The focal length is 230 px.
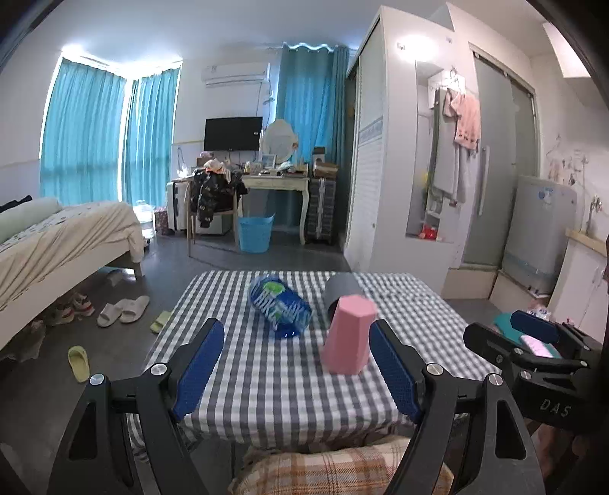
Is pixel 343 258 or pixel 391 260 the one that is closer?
pixel 391 260

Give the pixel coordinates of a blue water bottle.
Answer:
(279, 304)

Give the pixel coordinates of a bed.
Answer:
[57, 240]

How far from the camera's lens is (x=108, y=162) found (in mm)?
2332

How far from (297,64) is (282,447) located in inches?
130.36

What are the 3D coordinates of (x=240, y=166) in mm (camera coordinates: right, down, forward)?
(-669, -1138, 2623)

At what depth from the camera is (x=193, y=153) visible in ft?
8.589

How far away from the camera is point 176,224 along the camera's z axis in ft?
8.450

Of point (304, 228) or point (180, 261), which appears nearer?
point (180, 261)

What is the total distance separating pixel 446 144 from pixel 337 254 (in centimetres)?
149.0

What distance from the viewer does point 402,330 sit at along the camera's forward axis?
1.245ft

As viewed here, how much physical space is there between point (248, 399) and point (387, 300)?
1.171 ft

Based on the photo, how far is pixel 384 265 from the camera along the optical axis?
1.378 metres

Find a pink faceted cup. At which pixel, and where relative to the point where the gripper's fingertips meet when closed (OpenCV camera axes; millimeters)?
(348, 335), offset (63, 55, 138)

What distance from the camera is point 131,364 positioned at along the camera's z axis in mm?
769

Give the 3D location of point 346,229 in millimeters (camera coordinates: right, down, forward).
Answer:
(498, -314, 2279)

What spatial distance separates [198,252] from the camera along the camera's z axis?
6.887 feet

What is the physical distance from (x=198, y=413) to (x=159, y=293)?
4.596 ft

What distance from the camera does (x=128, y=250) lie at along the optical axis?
4.444 ft

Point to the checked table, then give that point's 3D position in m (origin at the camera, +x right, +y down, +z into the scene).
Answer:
(266,372), at (-0.039, 0.147, 0.281)

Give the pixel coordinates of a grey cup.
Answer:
[341, 293]
